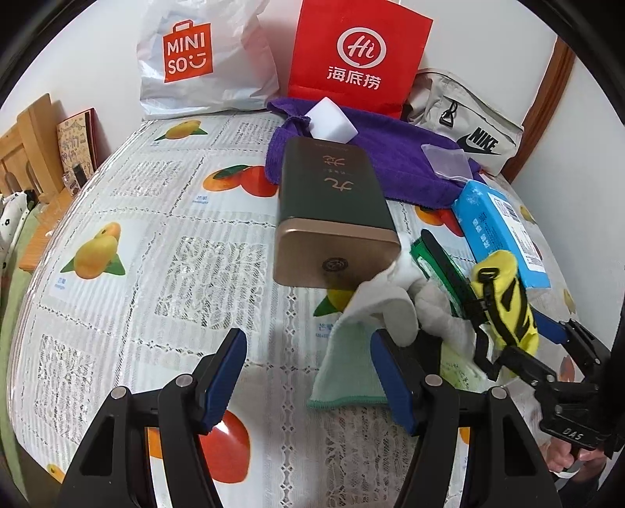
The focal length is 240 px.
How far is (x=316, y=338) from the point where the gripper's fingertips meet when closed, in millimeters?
34

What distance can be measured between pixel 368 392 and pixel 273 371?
2.49 inches

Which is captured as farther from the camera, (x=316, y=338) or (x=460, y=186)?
(x=460, y=186)

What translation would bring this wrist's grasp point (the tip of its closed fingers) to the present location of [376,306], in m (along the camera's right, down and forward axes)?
(0.038, -0.015, 0.000)

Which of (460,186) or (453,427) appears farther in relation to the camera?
(460,186)

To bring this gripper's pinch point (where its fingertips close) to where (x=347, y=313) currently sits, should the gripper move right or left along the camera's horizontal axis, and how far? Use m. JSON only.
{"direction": "right", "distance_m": 0.023}

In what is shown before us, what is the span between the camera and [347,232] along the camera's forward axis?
13.8 centimetres

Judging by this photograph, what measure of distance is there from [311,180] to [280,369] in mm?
129

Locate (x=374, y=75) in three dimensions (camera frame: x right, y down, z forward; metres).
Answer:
(0.118, -0.353, 0.312)

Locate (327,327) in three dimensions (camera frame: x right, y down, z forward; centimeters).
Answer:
(1.3, 4.0, 16.8)

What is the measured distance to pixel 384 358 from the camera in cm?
9.4

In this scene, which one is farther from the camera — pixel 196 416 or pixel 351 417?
pixel 351 417

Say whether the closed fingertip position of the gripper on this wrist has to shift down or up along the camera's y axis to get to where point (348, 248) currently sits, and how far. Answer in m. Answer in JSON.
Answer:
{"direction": "up", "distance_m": 0.049}

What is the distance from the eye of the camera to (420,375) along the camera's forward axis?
75mm

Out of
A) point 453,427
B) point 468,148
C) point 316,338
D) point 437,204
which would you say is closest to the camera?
point 453,427

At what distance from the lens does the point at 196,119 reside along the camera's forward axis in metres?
0.31

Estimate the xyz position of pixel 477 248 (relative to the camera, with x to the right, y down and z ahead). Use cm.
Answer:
(20.6, -2.8, 24.0)

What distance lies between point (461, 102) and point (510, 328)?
47.2cm

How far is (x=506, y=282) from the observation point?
0.429 ft

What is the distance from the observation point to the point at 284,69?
338 mm

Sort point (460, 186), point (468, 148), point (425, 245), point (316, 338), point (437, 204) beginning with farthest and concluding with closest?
1. point (468, 148)
2. point (460, 186)
3. point (437, 204)
4. point (425, 245)
5. point (316, 338)

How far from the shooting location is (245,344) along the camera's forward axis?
11.4cm

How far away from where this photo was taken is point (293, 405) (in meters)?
0.13

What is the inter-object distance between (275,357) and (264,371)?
12 millimetres

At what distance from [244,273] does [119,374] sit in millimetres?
126

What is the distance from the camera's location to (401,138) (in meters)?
0.38

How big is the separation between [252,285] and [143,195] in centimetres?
16.8
